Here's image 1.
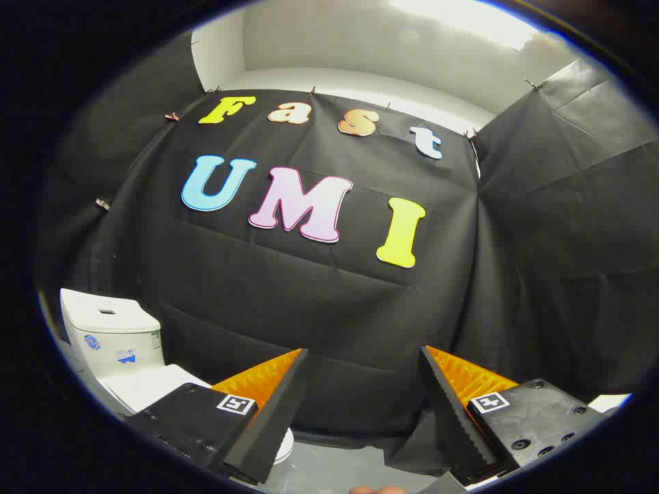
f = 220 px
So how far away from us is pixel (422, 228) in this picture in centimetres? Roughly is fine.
90

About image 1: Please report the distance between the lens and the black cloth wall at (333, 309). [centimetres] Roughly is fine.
79

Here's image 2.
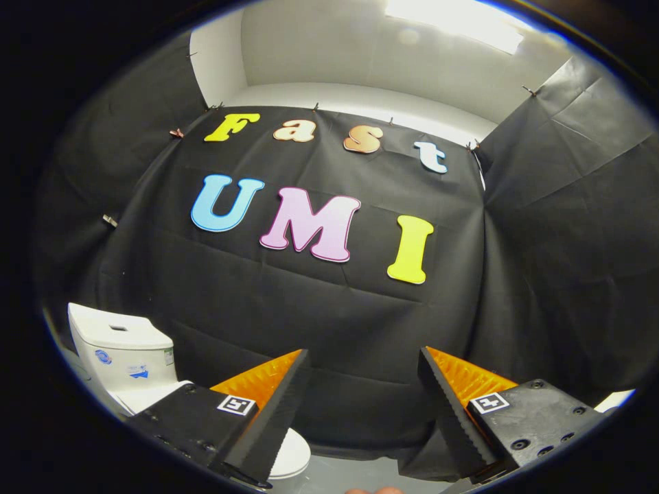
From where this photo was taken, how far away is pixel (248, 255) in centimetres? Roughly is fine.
87

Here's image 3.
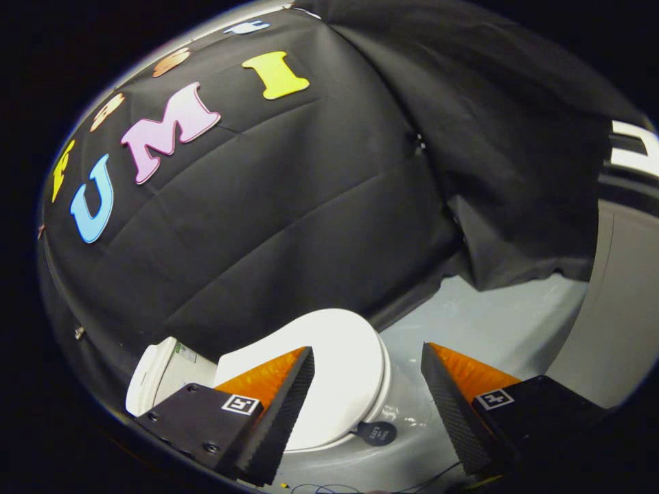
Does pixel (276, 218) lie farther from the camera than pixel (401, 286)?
no

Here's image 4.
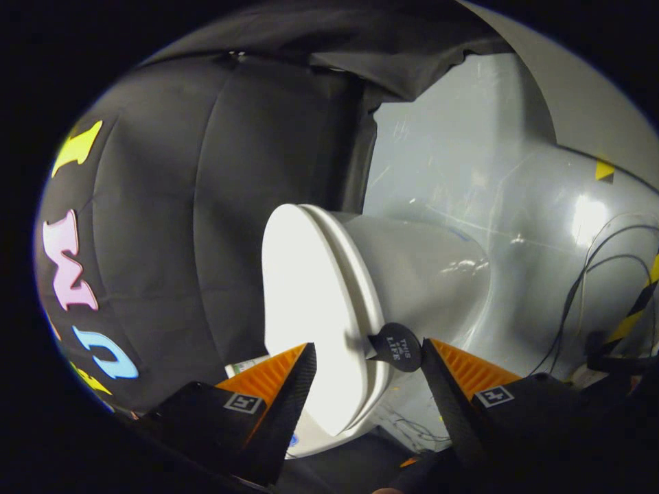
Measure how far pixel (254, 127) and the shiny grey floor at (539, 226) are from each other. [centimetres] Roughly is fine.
81

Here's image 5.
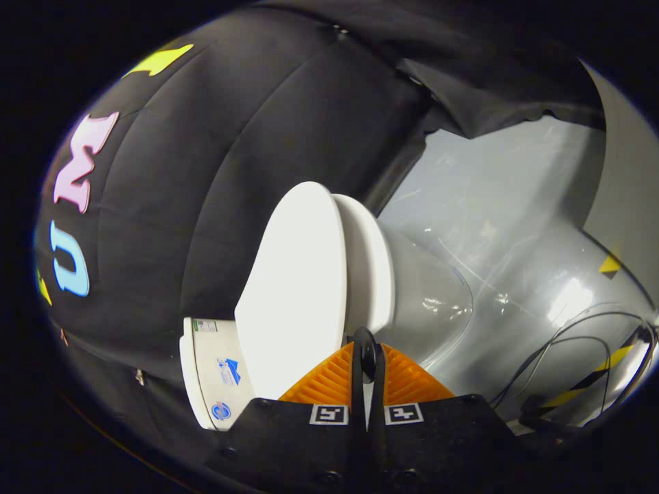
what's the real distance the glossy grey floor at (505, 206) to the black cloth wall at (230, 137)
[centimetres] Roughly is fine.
77

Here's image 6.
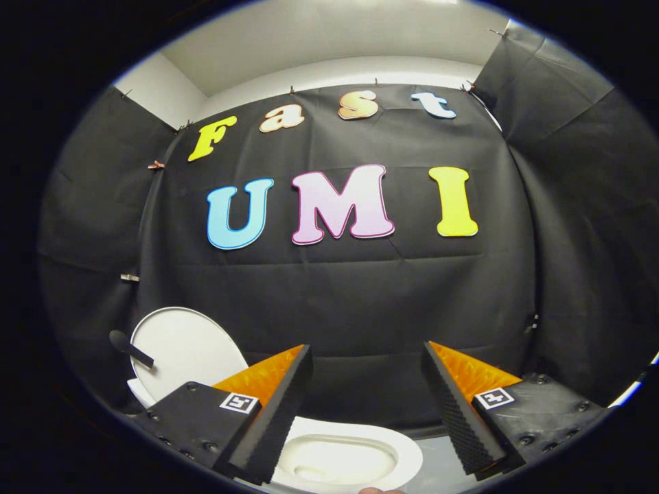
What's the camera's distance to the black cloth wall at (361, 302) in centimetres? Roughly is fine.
73

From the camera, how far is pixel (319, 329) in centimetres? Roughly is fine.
74

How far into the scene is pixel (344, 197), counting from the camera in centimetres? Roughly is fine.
82

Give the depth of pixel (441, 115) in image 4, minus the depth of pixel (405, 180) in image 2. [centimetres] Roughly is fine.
-54

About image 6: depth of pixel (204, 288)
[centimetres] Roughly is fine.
87

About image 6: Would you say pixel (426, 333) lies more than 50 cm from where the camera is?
yes

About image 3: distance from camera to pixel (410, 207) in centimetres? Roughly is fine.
79

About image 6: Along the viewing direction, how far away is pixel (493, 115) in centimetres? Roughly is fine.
75

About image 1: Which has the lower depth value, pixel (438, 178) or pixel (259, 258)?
pixel (259, 258)

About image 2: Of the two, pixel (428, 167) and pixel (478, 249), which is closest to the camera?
pixel (478, 249)

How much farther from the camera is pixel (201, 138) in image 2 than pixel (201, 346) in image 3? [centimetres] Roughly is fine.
44

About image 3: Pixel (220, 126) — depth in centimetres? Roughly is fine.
57

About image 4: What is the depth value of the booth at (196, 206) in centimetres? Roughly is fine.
58

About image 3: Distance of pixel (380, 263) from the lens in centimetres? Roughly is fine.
83

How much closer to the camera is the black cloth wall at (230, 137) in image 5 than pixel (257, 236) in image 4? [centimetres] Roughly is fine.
20

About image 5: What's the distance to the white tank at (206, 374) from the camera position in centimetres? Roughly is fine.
37

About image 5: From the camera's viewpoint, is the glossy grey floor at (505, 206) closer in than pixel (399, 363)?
no

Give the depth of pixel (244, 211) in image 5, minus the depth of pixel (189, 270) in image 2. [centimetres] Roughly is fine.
-17

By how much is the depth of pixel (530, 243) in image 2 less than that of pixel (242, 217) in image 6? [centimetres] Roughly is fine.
30

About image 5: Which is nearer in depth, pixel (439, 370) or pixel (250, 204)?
pixel (439, 370)

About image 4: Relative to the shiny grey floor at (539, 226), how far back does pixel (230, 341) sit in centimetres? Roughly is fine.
46

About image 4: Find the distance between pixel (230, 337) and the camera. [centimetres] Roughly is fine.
76

